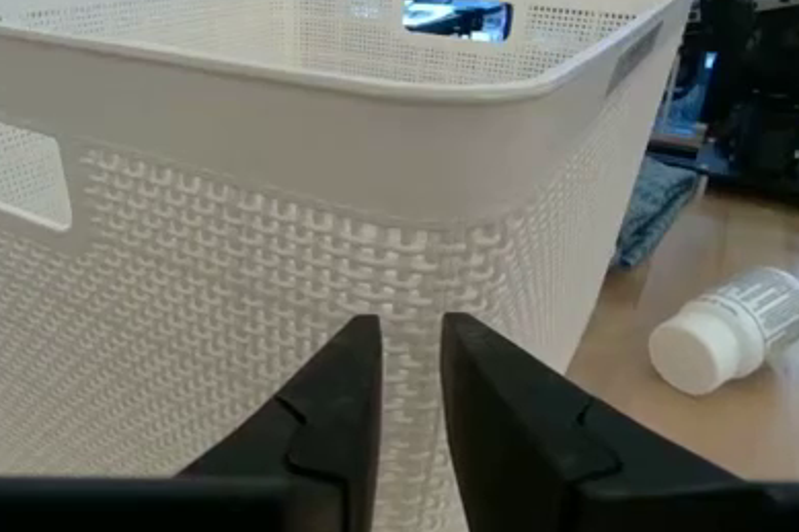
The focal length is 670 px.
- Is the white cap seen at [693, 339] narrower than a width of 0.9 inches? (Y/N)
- N
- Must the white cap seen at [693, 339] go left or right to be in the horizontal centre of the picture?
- Left
